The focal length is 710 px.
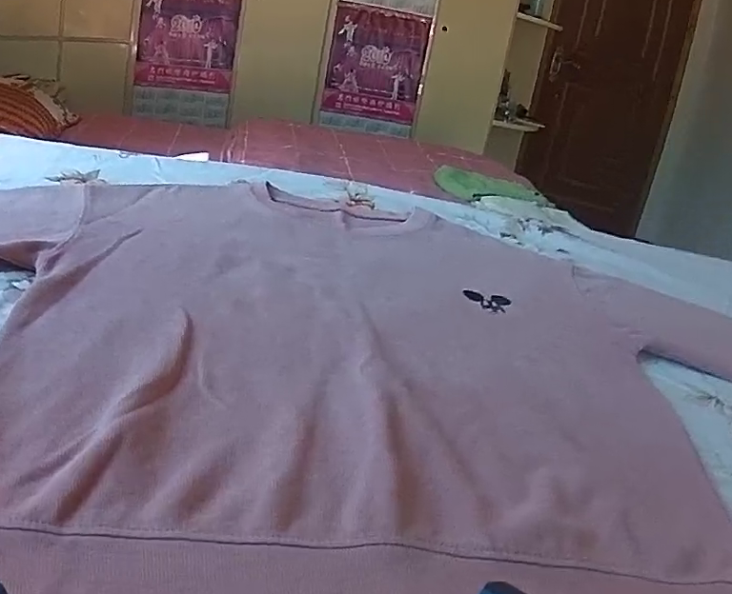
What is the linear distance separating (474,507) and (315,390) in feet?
0.412

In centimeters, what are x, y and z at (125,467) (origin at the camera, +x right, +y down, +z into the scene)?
(-12.0, 8.5, 33.4)

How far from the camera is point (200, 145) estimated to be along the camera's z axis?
208.0 cm

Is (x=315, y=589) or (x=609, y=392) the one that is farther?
(x=609, y=392)

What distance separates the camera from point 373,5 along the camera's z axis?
2.685 m

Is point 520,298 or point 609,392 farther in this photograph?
point 520,298

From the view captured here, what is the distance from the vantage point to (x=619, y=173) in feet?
11.998

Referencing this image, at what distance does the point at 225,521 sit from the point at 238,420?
8.4 centimetres

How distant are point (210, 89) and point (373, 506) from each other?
8.600 feet

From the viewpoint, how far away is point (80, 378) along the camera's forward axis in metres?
0.393

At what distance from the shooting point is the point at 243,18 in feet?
8.612

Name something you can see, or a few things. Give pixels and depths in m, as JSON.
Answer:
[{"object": "pink sweatshirt", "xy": [320, 400], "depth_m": 0.427}]

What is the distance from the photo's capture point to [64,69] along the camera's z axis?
2.556 meters

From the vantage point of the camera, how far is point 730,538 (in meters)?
0.394

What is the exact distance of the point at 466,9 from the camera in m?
2.751

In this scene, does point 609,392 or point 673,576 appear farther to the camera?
point 609,392

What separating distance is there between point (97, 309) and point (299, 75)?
96.98 inches

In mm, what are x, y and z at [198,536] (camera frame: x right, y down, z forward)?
(-75, 109, 305)
